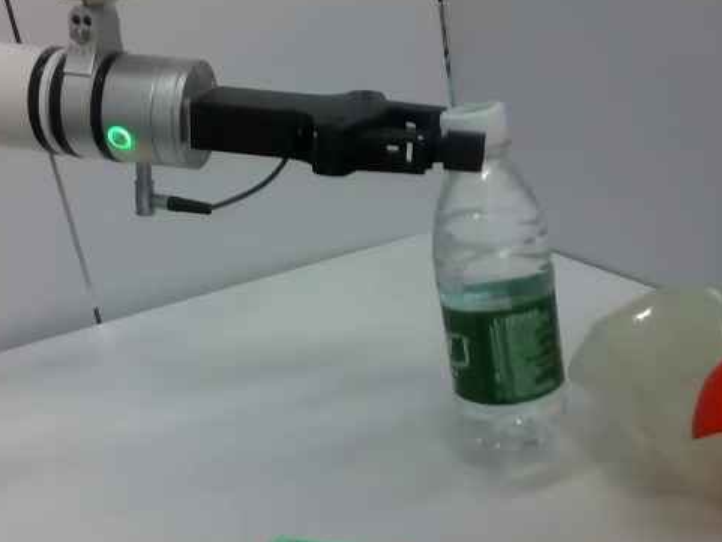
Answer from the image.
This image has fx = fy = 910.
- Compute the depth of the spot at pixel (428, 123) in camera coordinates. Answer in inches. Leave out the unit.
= 18.3
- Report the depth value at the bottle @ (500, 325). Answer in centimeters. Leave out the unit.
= 48.1
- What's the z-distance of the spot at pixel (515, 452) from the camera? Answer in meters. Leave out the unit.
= 0.504
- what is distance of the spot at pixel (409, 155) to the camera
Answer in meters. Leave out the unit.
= 0.458
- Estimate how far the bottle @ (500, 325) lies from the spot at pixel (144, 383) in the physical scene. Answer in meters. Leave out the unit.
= 0.340
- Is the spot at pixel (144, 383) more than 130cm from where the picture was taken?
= Nope
